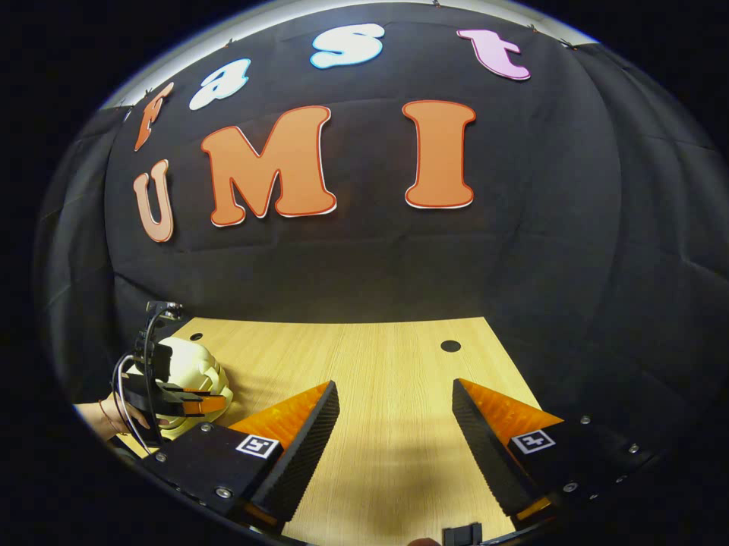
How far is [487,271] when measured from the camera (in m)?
0.615

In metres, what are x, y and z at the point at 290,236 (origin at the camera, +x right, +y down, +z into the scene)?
(-0.188, -0.106, 0.592)

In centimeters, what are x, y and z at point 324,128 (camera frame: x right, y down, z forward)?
(-9.9, -37.0, 45.6)

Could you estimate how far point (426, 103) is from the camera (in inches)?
16.30

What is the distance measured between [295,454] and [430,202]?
56.8 centimetres

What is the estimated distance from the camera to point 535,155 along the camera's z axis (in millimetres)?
447

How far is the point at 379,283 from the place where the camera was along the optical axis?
2.141 ft

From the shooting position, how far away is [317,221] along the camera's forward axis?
0.571 meters

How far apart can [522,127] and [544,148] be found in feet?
0.295

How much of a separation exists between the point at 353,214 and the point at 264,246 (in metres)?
0.257

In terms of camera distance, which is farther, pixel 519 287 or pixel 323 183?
pixel 519 287

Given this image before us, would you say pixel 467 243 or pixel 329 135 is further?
pixel 467 243

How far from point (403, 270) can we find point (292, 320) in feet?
1.282

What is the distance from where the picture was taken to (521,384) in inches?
15.75

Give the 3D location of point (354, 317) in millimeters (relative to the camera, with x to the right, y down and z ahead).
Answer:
(-32, 150, 717)

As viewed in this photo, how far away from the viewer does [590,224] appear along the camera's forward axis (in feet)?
1.334

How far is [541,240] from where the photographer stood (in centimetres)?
54.7

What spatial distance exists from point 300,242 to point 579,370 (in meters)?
0.915

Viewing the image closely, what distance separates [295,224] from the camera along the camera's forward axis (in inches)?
22.69

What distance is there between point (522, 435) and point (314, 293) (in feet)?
2.145

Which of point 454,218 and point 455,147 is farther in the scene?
point 454,218
